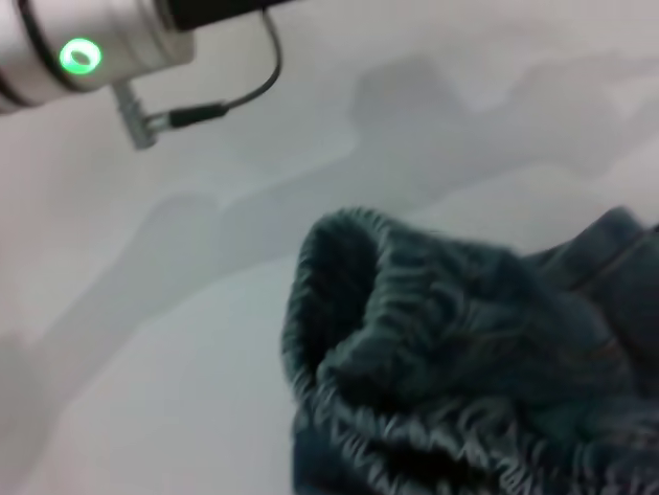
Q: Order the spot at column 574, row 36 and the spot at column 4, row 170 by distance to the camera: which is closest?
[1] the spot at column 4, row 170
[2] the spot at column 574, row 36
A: 2
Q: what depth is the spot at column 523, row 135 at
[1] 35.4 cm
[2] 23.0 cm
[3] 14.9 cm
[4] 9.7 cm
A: 1
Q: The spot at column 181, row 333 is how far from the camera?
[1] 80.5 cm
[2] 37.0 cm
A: 2
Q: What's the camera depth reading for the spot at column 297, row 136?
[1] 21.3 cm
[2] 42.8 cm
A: 2
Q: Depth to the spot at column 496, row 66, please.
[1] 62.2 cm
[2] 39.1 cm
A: 2
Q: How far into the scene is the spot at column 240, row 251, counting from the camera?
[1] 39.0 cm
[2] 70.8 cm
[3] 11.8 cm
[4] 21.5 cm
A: 1
